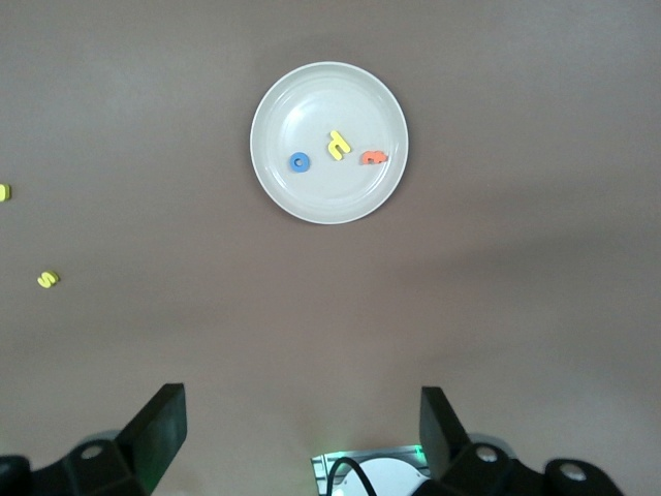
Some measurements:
<question>What's the camera's distance to the beige plate seen at <328, 202> (inches)?</question>
<answer>21.2</answer>
<question>What's the camera's distance to pixel <172, 86> (inches)?</question>
<answer>19.8</answer>
<question>What's the camera's distance to pixel <641, 137> (inches)?</question>
<answer>20.2</answer>
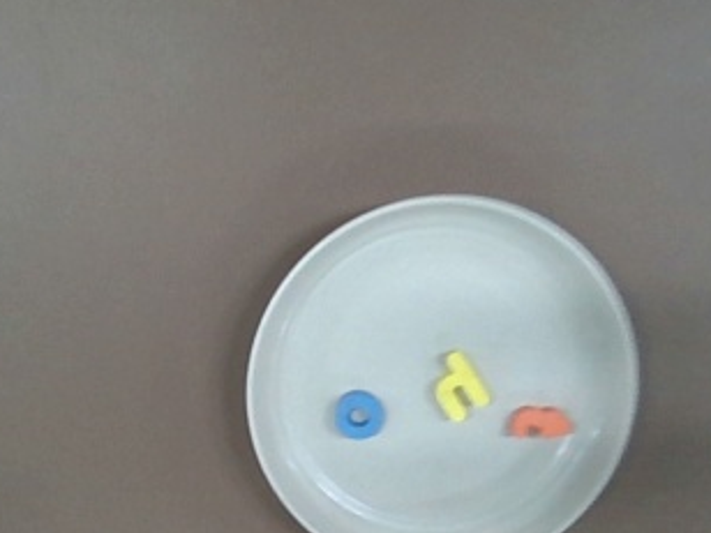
<question>What's the camera's distance to the beige plate seen at <437, 275> (inches)?</question>
<answer>18.1</answer>
<question>What's the camera's distance to pixel <492, 321> (inches)?</question>
<answer>18.3</answer>
<question>What's the camera's distance to pixel <642, 273> (inches)?</question>
<answer>18.6</answer>
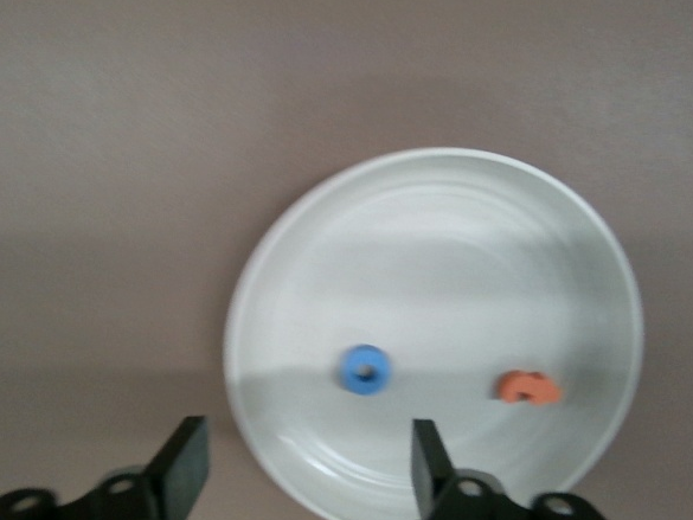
<question>What's the camera's distance to the beige plate seen at <459, 224> (inches)?</question>
<answer>8.9</answer>
<question>What's the camera's distance to pixel <669, 300> (inches)?</question>
<answer>9.6</answer>
<question>What's the camera's distance to pixel <613, 193> (inches)?</question>
<answer>9.2</answer>
